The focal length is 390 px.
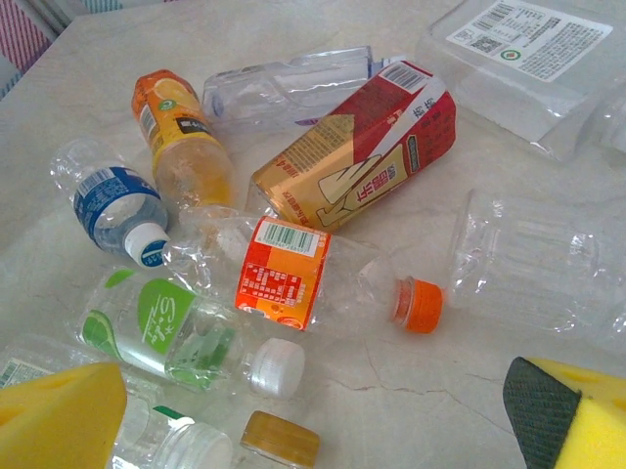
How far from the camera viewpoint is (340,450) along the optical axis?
215mm

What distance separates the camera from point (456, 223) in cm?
26.5

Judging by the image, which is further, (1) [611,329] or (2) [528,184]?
(2) [528,184]

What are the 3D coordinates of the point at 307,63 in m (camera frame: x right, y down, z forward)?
(-0.001, -0.146, 0.322)

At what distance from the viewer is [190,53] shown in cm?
49.4

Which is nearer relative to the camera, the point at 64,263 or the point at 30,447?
the point at 30,447

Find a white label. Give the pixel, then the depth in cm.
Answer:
[518,49], 25.9 cm

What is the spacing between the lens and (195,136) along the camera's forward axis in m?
0.308

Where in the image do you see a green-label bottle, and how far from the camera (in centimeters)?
(156, 327), 22.4 centimeters

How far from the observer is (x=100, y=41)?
0.598 metres

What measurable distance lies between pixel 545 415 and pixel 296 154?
204 millimetres

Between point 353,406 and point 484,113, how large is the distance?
225 millimetres

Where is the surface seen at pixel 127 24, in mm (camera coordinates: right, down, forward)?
(-285, -333, 599)

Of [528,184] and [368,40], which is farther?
[368,40]

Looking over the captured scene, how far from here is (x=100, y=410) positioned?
8.4cm

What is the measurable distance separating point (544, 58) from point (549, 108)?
0.139 feet

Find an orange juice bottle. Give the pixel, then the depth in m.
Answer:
(181, 132), 0.310 m

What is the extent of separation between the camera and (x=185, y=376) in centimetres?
21.7

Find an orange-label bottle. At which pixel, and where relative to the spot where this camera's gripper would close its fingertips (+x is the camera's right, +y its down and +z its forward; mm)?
(289, 274), offset (-12, -15, 109)

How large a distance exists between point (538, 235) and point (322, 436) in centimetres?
16.1

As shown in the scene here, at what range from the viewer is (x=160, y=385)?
267 millimetres
